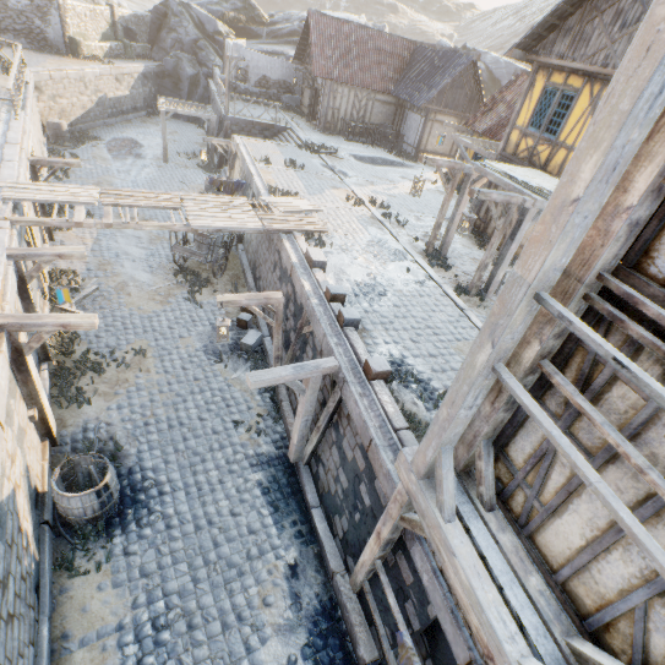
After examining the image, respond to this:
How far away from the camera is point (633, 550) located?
3289 mm

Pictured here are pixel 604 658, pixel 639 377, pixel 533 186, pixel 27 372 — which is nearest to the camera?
pixel 639 377

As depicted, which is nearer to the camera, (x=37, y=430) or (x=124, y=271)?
(x=37, y=430)

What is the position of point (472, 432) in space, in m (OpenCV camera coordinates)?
(1.73, 1.25, 4.71)

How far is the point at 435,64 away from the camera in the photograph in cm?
2483

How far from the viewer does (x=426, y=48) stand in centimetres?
2672

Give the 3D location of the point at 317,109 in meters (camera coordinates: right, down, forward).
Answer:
(-0.90, -14.81, 26.90)

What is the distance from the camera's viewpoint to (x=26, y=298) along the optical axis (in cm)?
923

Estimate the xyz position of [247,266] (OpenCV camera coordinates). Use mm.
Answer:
(-3405, -2666, 16317)

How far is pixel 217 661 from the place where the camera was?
6.05 meters

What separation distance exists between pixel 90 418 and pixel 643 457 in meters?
10.7

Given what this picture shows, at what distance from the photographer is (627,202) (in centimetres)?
300

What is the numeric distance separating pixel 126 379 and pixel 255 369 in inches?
135

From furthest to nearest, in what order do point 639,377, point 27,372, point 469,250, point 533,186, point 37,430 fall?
point 469,250 → point 533,186 → point 37,430 → point 27,372 → point 639,377

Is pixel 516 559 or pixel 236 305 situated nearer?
pixel 516 559

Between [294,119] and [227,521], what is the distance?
27596 millimetres

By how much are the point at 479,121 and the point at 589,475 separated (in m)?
22.0

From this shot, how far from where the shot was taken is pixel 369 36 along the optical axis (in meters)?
26.7

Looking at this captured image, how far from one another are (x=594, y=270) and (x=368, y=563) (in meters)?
5.49

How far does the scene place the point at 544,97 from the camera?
13.2m

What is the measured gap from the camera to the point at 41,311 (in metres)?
11.6

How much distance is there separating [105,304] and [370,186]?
40.3 ft

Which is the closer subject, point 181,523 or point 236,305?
point 181,523
